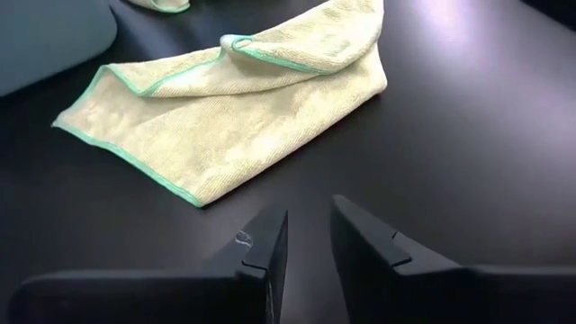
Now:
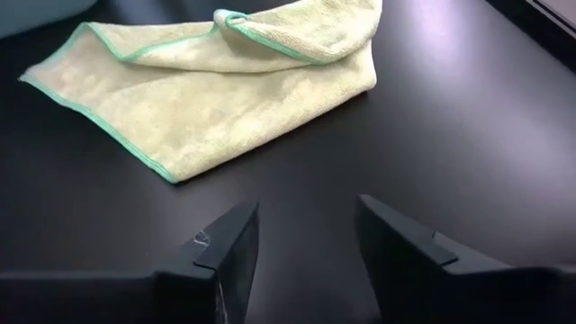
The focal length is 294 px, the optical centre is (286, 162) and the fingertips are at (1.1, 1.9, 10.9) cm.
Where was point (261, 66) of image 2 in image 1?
[270, 83]
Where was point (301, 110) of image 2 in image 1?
[315, 121]
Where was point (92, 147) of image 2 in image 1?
[122, 180]
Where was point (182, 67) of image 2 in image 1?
[196, 95]
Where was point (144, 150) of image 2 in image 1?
[169, 178]
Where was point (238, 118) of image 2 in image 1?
[254, 137]
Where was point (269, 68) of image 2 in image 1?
[279, 84]
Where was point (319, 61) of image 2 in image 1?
[326, 71]
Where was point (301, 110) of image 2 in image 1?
[314, 121]
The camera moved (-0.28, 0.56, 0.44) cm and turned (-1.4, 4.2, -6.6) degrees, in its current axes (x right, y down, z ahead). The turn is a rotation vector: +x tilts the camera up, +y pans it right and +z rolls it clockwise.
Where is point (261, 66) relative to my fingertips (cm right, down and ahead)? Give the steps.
Match in image 1: (270, 83)
Lens distortion: small
With the camera's turn undone = (270, 83) rotated by (1.4, -4.2, 6.6) degrees = (258, 72)
Shift in y = 72 − 66 = 6 px, too small to triangulate
Depth ≈ 29.0 cm
Right of the camera = (x − centre x) × depth ÷ focal length = (261 − 286) × 29.0 ÷ 294 = -2.5 cm
Down from the camera = (y − centre y) × depth ÷ focal length = (66 − 162) × 29.0 ÷ 294 = -9.5 cm
Offset = (right, down, depth) − fingertips = (-2.5, -9.5, 29.0) − (1.1, 1.9, 10.9) = (-3.6, -11.4, 18.1) cm
Between the fingers? no
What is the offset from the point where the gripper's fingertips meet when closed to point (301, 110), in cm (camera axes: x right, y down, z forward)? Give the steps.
Match in image 1: (315, 121)
Lens distortion: small
With the camera's turn undone = (315, 121) rotated by (1.4, -4.2, 6.6) degrees = (298, 116)
Shift in y = 116 − 110 = 6 px, too small to triangulate
Depth ≈ 27.6 cm
Right of the camera = (x − centre x) × depth ÷ focal length = (301 − 286) × 27.6 ÷ 294 = 1.4 cm
Down from the camera = (y − centre y) × depth ÷ focal length = (110 − 162) × 27.6 ÷ 294 = -4.9 cm
Offset = (right, down, depth) − fingertips = (1.4, -4.9, 27.6) − (1.1, 1.9, 10.9) = (0.3, -6.8, 16.7) cm
Between the fingers? no
